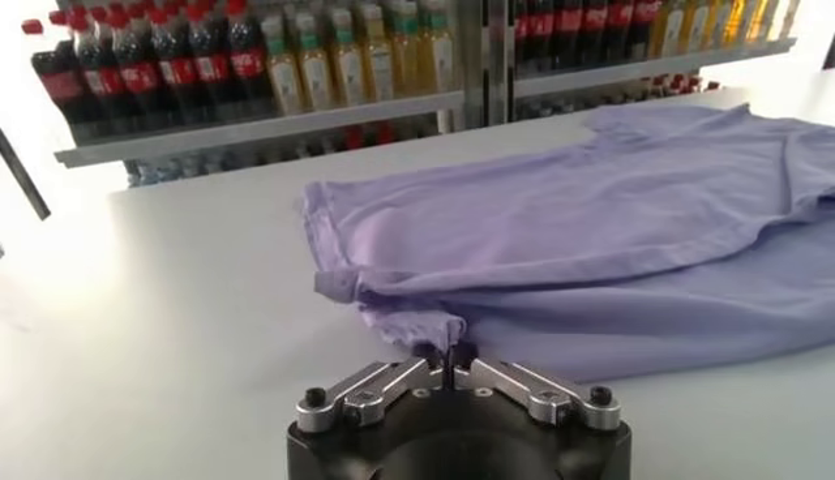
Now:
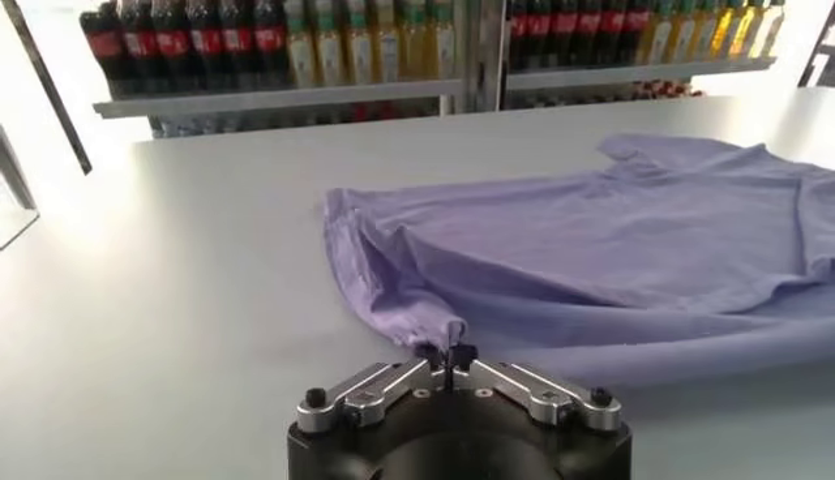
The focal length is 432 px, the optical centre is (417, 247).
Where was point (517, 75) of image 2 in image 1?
[523, 81]
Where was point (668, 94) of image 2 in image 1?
[681, 89]
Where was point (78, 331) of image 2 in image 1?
out of view
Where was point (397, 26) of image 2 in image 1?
[388, 39]
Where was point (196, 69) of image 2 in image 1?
[169, 104]
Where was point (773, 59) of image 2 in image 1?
[792, 40]
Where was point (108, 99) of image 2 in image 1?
[72, 146]
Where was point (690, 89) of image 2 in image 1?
[702, 80]
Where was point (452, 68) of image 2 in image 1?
[451, 79]
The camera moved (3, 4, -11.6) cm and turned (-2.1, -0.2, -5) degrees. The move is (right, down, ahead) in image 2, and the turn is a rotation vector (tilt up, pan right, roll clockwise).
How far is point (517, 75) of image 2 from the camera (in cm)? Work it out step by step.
Match in image 1: (523, 81)
Lens distortion: small
Without the rotation = (523, 81) rotated by (2.1, 0.2, 5) degrees = (541, 73)
Parallax in x = 541 − 517 = 24 px
Pixels from centre = 541 − 417 = 124 px
Depth = (focal length × move right − pixels from centre × move ahead) / parallax = (432 × 3 − 124 × (-11.6)) / 24 = (1296 − (-1438.4)) / 24 = 2734.4 / 24 = 113.9 cm
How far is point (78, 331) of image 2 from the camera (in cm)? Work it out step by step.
Match in image 1: out of view, so can't triangulate
Estimated depth ≈ 29.1 cm
